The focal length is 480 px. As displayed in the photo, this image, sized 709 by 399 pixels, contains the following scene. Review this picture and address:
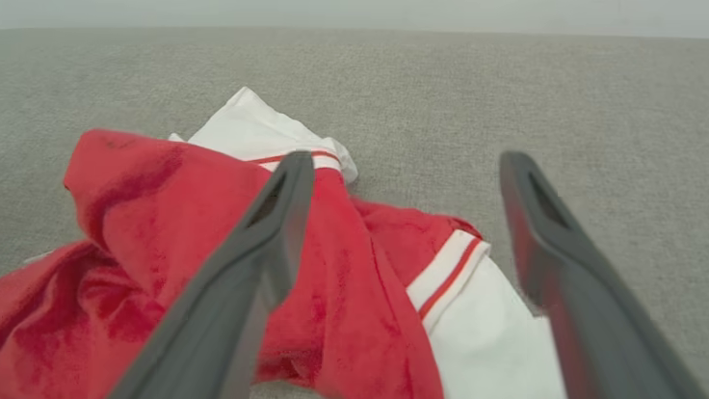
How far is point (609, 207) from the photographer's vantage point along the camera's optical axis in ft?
0.848

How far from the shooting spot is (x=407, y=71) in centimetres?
38.3

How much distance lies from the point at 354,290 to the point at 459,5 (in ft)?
1.649

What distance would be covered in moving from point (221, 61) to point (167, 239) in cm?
26.1

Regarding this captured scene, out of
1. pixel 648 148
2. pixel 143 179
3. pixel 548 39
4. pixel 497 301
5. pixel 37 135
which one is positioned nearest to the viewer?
pixel 497 301

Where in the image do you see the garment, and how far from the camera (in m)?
(172, 259), 0.216 m

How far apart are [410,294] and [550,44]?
0.323 meters

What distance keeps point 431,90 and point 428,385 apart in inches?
9.46

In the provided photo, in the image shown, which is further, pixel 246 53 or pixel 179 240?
pixel 246 53

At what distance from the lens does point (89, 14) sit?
2.394 feet

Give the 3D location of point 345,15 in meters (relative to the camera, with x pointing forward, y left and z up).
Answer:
(0.628, 0.014, 0.254)

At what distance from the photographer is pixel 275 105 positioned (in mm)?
364

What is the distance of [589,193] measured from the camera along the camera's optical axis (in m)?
0.266

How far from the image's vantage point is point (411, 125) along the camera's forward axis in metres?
0.327

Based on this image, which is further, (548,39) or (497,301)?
(548,39)

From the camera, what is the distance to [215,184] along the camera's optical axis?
0.721ft

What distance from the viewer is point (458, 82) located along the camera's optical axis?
0.363 meters

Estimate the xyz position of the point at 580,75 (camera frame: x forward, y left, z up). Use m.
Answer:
(0.355, -0.183, 0.100)
